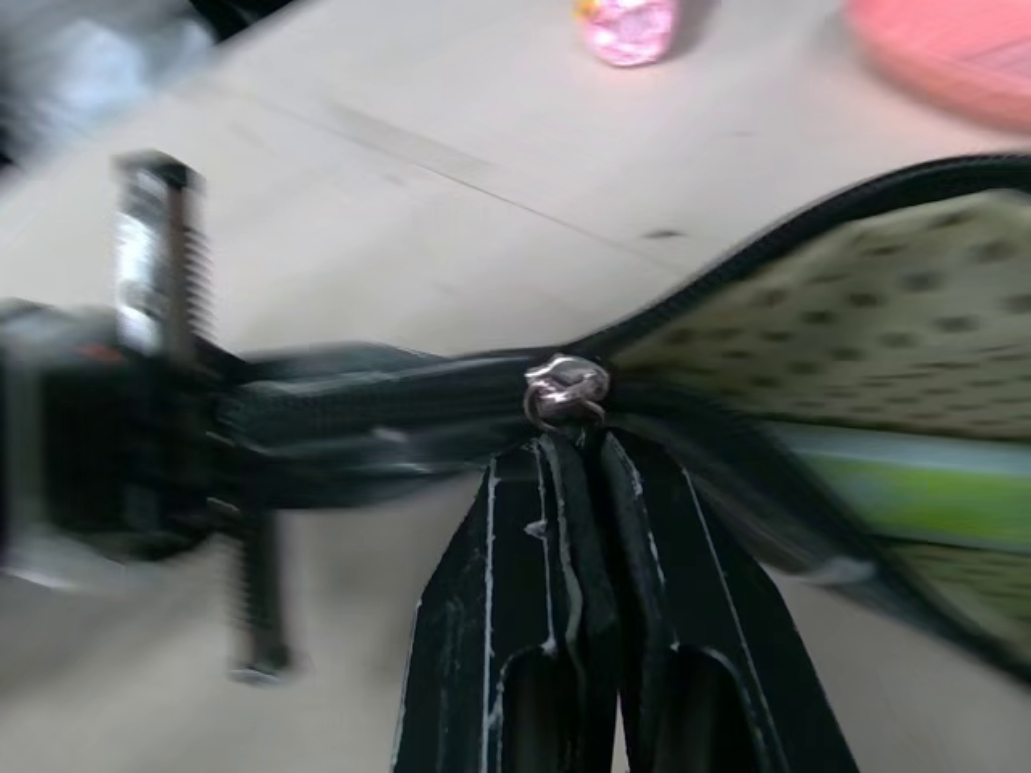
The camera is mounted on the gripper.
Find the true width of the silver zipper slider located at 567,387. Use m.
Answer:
0.012 m
